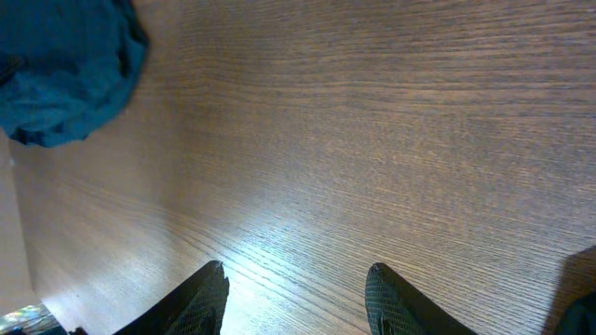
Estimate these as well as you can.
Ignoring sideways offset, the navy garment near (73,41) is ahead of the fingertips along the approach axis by 33 cm.
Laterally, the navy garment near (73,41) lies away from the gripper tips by 28 cm left.
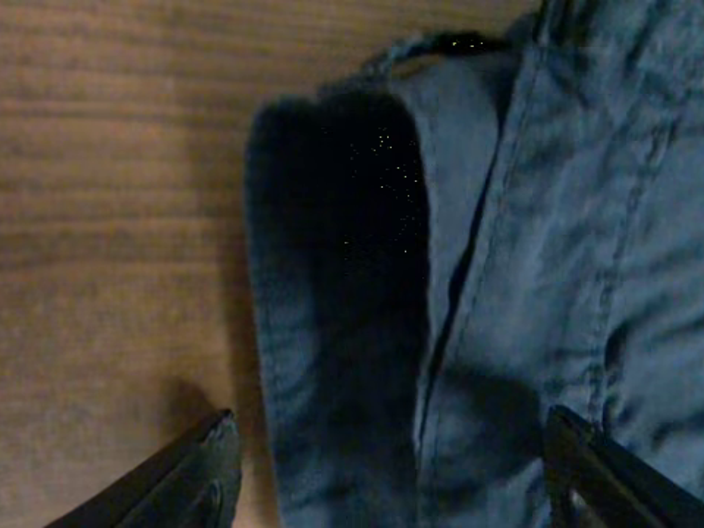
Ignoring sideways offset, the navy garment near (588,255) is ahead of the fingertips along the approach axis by 2 cm.
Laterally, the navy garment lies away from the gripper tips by 4 cm right.
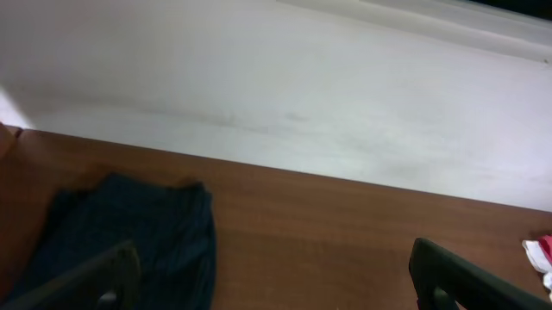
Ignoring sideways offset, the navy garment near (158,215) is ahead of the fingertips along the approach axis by 32 cm.
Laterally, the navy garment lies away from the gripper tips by 21 cm left.
